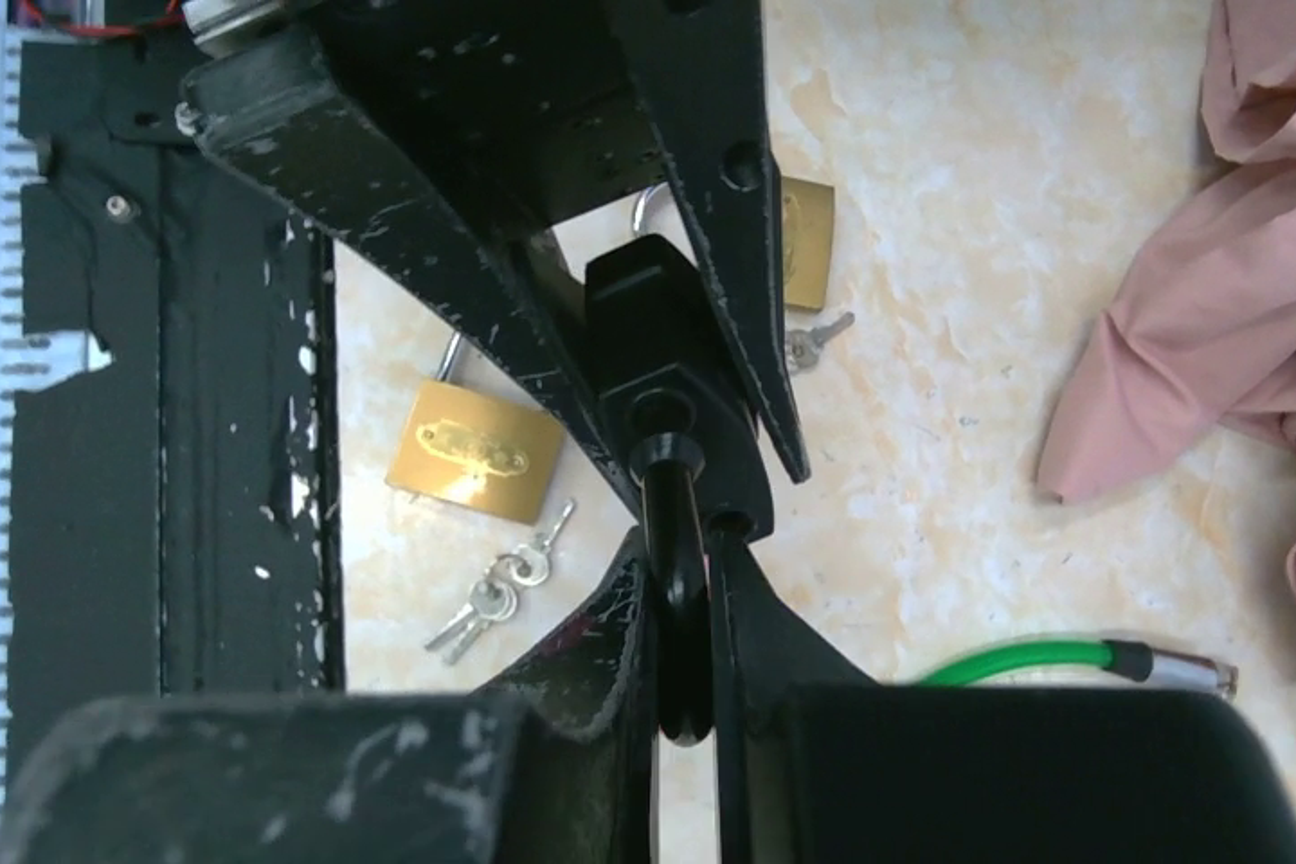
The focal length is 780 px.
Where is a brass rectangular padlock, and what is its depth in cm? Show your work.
Location: (477, 454)
Endpoints: (412, 405), (556, 457)
Apparent span = √((556 - 412)² + (457 - 405)²) = 153 px
Real span ≈ 6.7 cm
Distance from the camera = focal length × real span / apparent span = 780 × 6.7 / 153 = 34.2 cm
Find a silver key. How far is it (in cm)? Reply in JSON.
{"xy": [805, 341], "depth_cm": 39.5}
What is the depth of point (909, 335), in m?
0.41
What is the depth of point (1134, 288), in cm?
42.0
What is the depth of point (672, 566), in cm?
11.9
